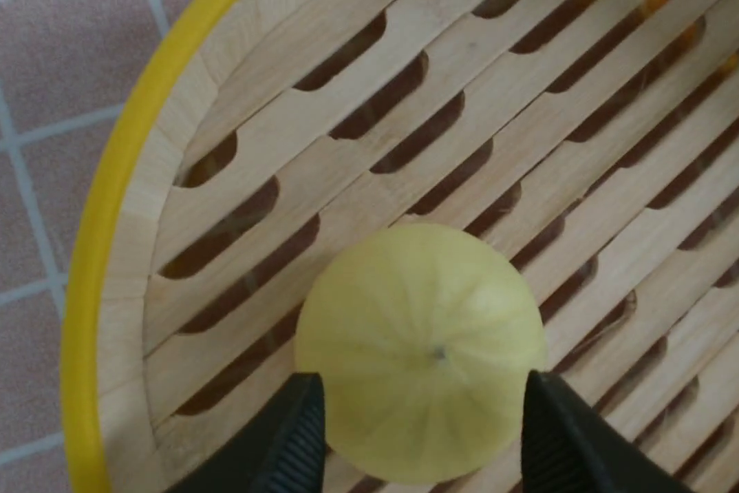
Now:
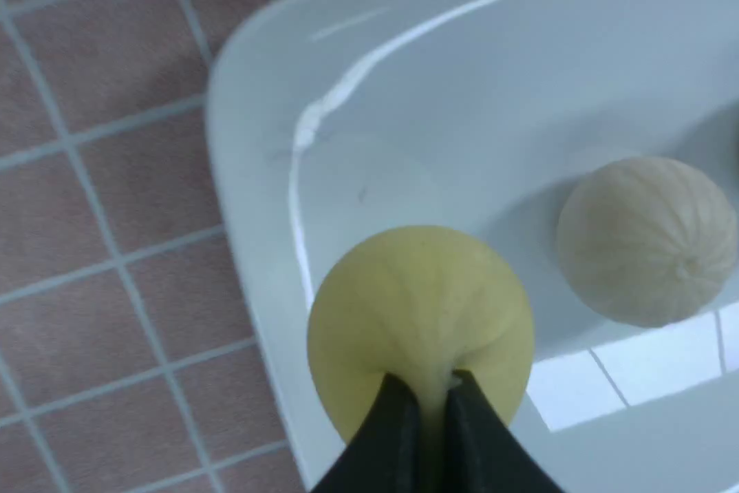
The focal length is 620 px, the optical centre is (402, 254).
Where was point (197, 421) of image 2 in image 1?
out of view
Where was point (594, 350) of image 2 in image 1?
out of view
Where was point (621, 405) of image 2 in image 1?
out of view
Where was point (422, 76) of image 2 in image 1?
out of view
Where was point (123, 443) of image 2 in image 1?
out of view
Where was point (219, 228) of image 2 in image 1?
out of view
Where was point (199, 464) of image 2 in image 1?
out of view
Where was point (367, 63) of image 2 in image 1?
out of view
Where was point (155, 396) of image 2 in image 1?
out of view
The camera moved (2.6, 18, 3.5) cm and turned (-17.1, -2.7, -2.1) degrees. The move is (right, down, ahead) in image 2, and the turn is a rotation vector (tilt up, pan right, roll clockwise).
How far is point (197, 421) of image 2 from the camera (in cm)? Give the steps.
Same point in image 1: out of view, so can't triangulate
Depth ~ 21.0 cm
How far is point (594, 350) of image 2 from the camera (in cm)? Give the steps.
Same point in image 1: out of view, so can't triangulate
Depth ~ 21.4 cm
